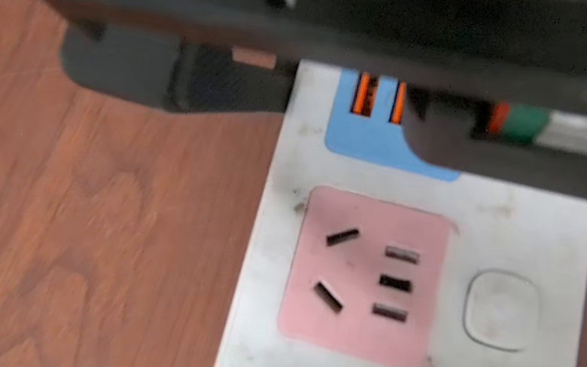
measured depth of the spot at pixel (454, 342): 10.9 centimetres
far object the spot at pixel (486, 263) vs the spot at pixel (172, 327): The spot at pixel (172, 327)
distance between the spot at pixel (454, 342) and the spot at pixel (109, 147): 12.4 centimetres
